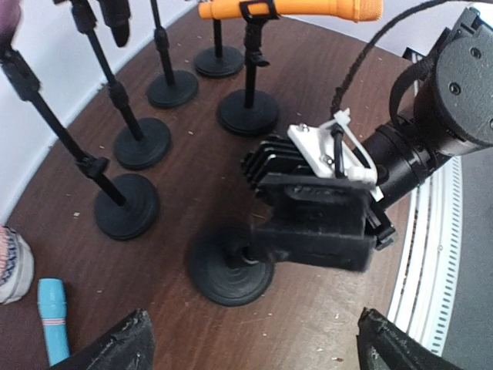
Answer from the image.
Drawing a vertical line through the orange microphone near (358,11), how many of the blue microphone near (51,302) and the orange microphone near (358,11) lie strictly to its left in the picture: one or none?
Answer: one
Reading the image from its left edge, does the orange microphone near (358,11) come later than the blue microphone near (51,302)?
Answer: yes
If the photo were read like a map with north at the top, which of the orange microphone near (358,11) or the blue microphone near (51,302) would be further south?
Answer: the blue microphone
